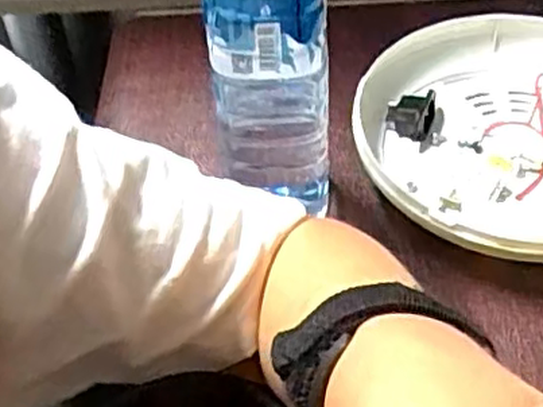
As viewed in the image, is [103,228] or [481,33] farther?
[481,33]

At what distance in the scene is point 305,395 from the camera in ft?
0.72

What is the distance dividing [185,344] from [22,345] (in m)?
0.07

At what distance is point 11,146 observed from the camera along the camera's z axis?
0.26 m

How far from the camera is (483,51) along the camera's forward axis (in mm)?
548

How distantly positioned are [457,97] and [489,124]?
0.127 feet

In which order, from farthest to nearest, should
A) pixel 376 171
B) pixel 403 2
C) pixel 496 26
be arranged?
pixel 403 2 > pixel 496 26 > pixel 376 171

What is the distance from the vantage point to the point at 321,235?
0.33 metres

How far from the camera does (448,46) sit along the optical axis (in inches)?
21.39

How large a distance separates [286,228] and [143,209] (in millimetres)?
64

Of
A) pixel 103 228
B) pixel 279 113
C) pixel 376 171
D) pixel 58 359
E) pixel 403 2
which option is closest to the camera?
pixel 103 228

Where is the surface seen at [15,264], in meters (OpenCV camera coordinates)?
(-0.087, 0.021, 0.257)

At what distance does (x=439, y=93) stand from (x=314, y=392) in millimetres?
364

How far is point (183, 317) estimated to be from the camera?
0.969ft

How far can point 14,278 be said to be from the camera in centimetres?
25.8

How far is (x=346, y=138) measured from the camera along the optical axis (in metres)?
0.52

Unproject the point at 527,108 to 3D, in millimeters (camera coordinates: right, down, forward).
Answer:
(173, -64, 507)

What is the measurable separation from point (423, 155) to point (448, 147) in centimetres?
1.7

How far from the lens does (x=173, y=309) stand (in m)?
0.29

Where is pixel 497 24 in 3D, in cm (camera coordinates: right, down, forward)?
(16.3, -12.7, 54.1)

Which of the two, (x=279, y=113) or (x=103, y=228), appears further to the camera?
(x=279, y=113)

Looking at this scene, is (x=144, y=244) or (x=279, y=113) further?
(x=279, y=113)
